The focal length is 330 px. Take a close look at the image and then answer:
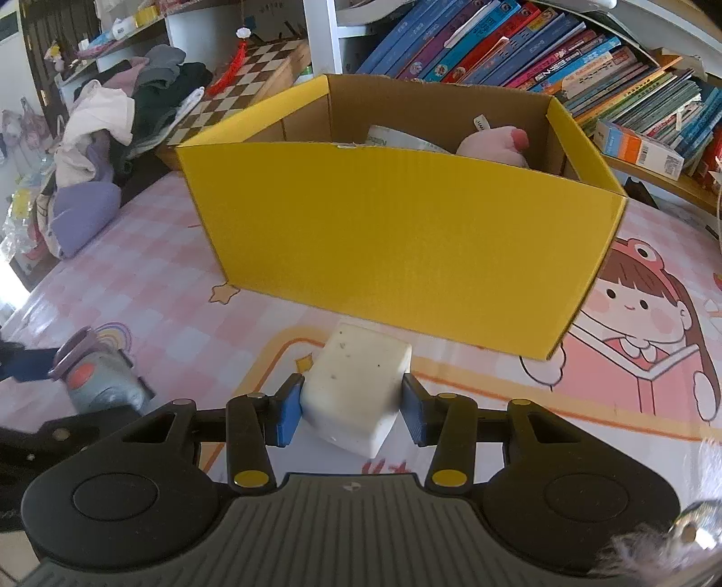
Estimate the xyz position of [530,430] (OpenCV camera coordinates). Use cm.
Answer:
(4.4, 3.2, 6.9)

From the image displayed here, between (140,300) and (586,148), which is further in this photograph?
(140,300)

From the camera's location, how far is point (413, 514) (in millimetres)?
48

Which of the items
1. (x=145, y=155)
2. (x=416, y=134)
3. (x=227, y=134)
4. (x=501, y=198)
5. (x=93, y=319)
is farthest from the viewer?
(x=145, y=155)

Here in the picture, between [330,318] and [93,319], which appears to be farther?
[93,319]

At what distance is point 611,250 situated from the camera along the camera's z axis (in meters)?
0.249

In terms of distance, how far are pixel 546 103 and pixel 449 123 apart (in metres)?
0.101

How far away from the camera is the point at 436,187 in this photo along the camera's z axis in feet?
0.427

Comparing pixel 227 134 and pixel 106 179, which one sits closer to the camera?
pixel 227 134

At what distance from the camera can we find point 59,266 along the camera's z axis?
0.316 m

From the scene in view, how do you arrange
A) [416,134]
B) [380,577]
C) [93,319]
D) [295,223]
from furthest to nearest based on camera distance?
[416,134]
[93,319]
[295,223]
[380,577]

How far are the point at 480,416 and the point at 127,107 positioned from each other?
58.3 centimetres

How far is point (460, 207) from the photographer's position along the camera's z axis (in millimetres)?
132

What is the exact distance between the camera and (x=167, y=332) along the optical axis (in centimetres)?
22.6

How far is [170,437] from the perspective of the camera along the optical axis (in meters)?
0.065

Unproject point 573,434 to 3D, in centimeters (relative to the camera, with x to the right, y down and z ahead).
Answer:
(5.5, 3.3, 6.4)

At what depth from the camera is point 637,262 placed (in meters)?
0.235

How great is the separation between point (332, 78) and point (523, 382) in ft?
1.071

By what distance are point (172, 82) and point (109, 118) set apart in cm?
16.3

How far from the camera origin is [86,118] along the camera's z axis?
12.68 inches

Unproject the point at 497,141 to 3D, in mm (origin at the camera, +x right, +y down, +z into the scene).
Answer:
(124, -134, 241)

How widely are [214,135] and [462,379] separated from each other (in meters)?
0.217

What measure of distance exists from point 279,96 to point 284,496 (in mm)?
281
